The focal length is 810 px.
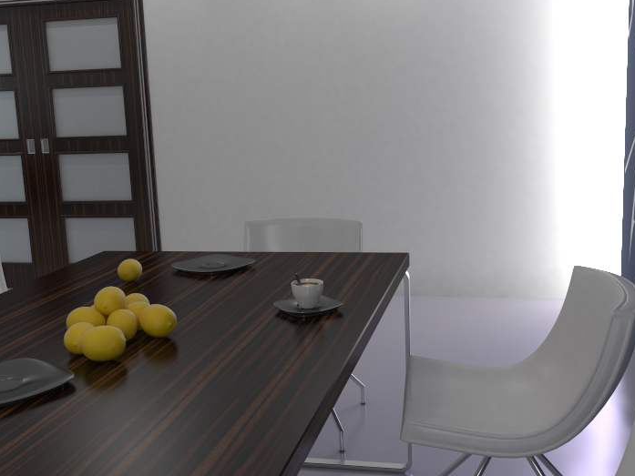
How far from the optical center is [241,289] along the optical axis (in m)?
2.29

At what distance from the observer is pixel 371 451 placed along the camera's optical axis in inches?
118

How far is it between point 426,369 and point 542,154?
285cm

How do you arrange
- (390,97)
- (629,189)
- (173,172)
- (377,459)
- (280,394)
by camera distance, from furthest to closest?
(173,172) > (390,97) > (629,189) > (377,459) > (280,394)

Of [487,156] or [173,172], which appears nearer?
[487,156]

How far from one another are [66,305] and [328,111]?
3.20 metres

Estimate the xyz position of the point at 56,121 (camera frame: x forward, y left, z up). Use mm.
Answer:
(5627, 1818, 811)

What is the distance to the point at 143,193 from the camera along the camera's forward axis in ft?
18.2

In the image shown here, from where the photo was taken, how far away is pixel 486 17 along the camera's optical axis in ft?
15.9

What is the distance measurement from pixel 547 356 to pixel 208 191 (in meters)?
3.45

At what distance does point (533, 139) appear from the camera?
193 inches

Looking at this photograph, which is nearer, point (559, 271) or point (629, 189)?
point (629, 189)

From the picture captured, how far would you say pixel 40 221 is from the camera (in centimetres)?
578

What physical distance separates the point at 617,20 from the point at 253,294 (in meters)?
3.41

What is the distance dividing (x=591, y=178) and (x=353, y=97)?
1.53 meters

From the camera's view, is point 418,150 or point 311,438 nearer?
point 311,438

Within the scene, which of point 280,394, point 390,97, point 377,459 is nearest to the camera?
point 280,394

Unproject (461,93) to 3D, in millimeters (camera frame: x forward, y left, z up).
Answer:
(4947, -881, 886)

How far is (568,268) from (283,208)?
1849 mm

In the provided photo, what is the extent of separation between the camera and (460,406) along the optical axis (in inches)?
87.2

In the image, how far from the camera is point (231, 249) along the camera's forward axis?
547cm

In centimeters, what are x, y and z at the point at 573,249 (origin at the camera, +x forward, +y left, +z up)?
(497, -157, -7)

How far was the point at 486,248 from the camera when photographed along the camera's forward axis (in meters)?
5.08
